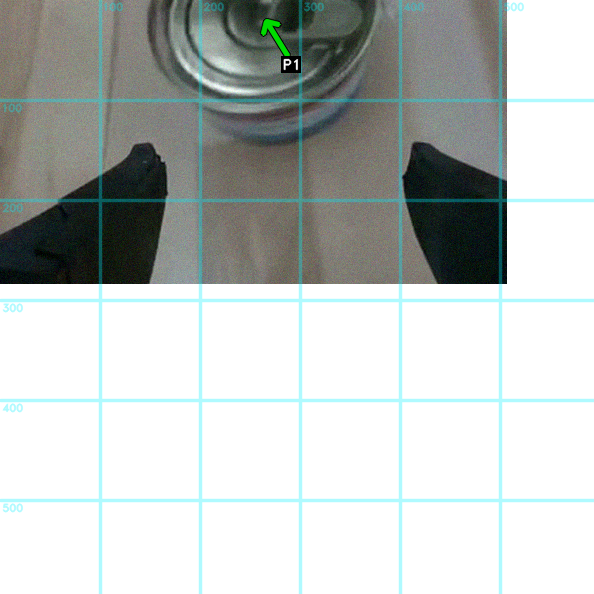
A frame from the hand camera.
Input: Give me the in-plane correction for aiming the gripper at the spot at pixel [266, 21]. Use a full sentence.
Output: To center the spot at pixel [266, 21] on the tool axis, the gripper moves 0.1 centimeters to the left and 2.1 centimeters up.
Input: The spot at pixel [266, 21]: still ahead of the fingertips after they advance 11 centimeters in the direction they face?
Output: No
